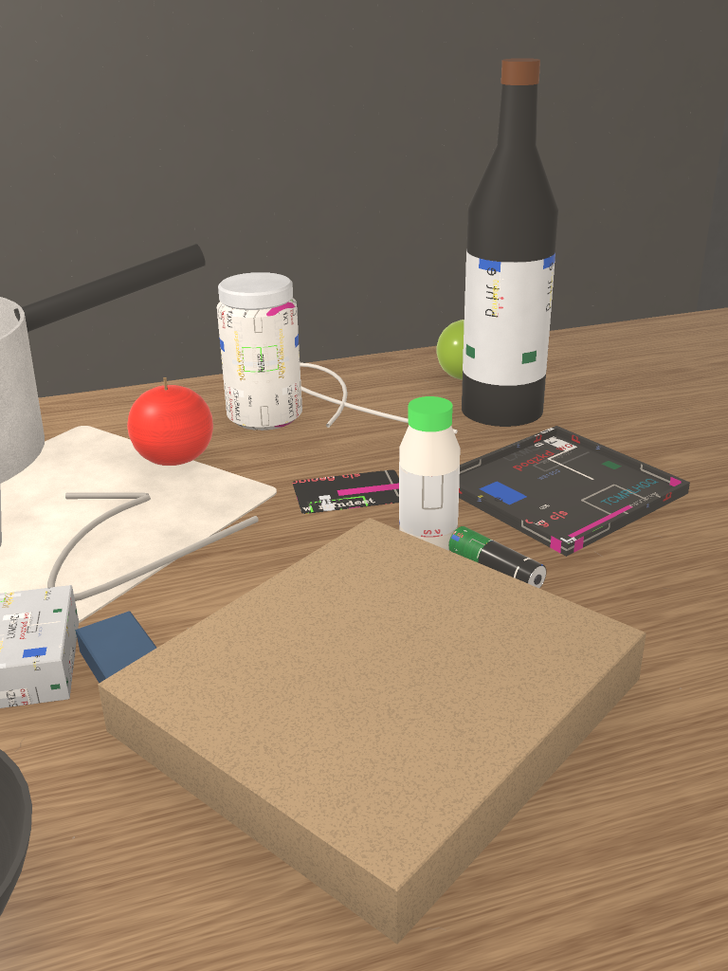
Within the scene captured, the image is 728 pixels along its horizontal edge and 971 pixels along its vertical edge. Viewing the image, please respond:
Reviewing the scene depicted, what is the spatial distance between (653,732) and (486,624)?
0.352 ft

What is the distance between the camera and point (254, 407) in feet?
2.825

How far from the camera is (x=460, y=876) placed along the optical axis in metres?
0.449

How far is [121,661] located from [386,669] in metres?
0.156

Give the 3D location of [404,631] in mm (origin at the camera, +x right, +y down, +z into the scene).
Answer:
(23, 83, 555)

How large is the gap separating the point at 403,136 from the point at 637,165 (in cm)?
35.5

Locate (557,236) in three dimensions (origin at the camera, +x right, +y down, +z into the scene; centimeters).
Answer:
(27.5, -35.3, 137.7)

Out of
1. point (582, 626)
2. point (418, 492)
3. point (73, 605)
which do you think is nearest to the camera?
point (582, 626)

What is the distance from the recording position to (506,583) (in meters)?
0.595

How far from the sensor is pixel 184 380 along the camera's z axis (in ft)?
3.234

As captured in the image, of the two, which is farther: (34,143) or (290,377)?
(34,143)

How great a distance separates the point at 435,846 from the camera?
421 mm

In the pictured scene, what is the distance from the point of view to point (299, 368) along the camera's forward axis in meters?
0.875

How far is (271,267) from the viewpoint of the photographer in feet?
4.168

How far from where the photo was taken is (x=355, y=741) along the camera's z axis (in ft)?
1.566

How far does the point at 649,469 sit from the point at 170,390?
0.394 m

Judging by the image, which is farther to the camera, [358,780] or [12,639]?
[12,639]
